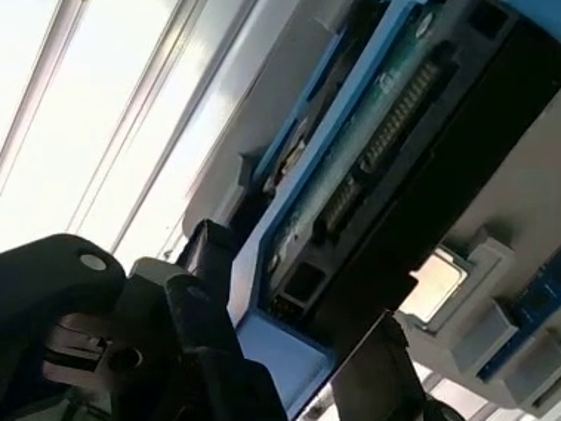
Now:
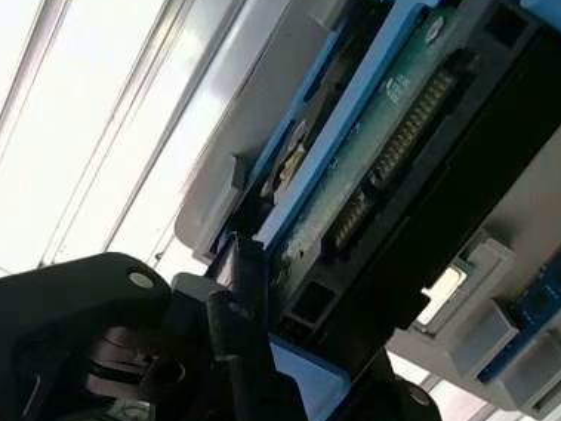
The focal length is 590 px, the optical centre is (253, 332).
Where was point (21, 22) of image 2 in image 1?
[37, 27]
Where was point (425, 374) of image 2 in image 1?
[427, 372]
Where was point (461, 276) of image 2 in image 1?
[461, 275]
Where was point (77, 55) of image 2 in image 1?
[90, 58]
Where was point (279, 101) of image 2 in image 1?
[285, 104]
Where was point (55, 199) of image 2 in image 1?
[67, 198]
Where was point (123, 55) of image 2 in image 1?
[135, 59]
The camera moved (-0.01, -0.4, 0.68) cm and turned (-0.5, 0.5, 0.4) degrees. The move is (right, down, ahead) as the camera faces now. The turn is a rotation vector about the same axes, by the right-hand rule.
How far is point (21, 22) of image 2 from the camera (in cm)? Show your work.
Match in image 1: (37, 27)
Lens distortion: small
Corrected for the turn = (37, 27) rotated by (0.5, -0.5, -0.4) degrees = (28, 21)
Disparity in x = 28 - 21 = 7 px, too small to triangulate
Depth ≈ 22.8 cm
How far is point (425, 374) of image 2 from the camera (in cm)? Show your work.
Match in image 1: (427, 372)
Lens distortion: small
Corrected for the turn = (427, 372) rotated by (0.5, -0.5, -0.4) degrees = (422, 366)
Disparity in y = 366 - 374 = -8 px, too small to triangulate
Depth ≈ 31.2 cm
